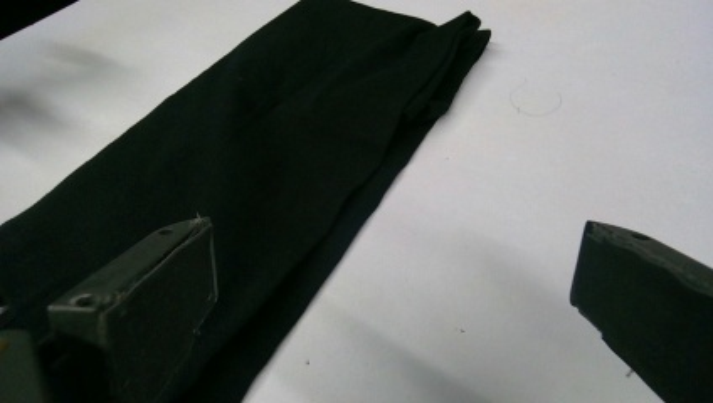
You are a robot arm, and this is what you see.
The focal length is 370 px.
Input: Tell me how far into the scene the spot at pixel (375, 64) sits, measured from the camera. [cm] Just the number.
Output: 27.4
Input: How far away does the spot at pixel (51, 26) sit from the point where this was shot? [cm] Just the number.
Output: 47.0
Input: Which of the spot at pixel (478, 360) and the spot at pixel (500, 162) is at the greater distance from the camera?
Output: spot at pixel (500, 162)
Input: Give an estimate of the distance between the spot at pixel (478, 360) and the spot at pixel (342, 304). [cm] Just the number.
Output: 6.2
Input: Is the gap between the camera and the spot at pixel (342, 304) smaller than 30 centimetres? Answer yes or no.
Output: Yes.
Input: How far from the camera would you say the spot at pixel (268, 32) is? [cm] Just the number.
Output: 34.2
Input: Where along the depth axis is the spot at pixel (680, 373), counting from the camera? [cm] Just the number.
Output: 6.7
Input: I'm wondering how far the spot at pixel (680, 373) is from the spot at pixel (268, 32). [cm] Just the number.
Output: 36.4
